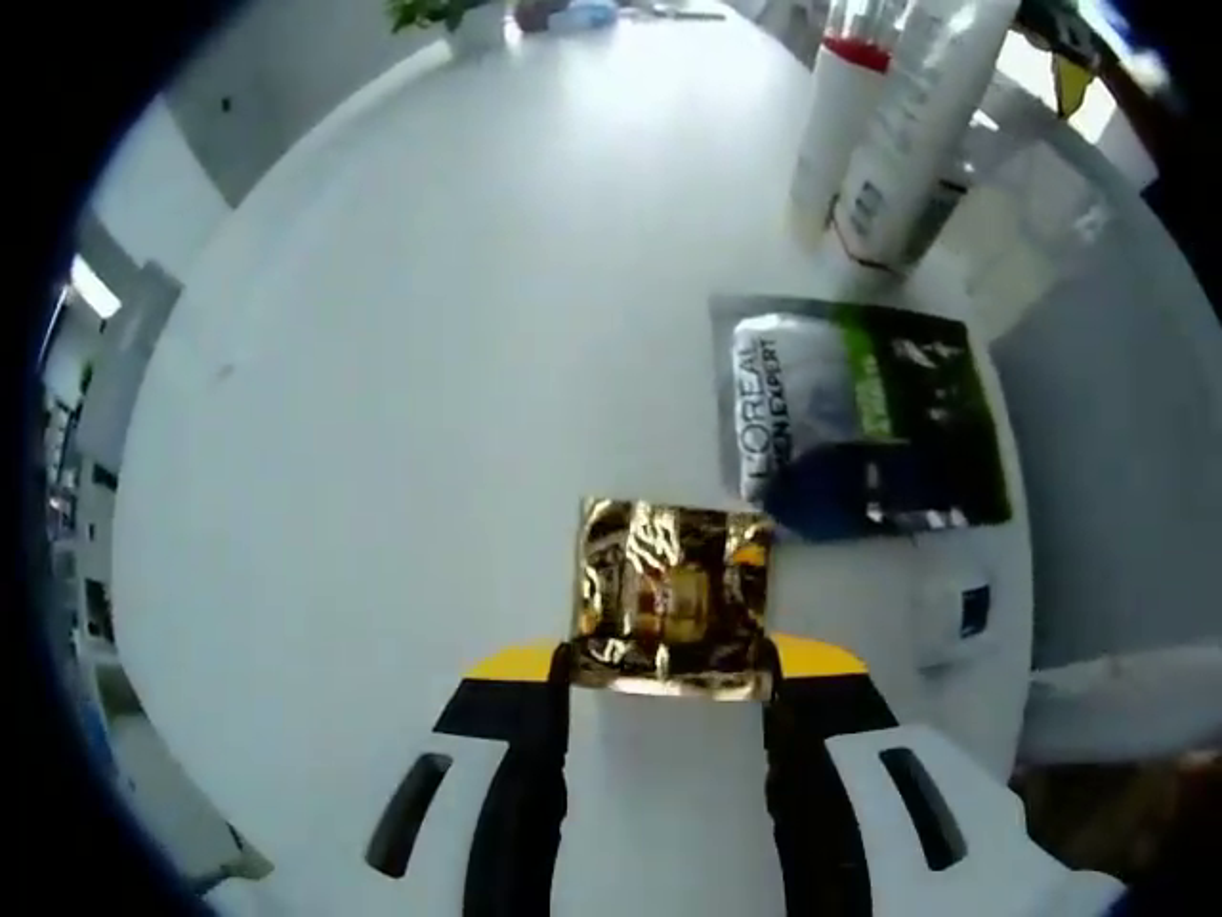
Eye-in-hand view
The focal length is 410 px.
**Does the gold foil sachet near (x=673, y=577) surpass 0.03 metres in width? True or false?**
True.

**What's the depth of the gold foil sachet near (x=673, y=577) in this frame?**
5.0 inches.

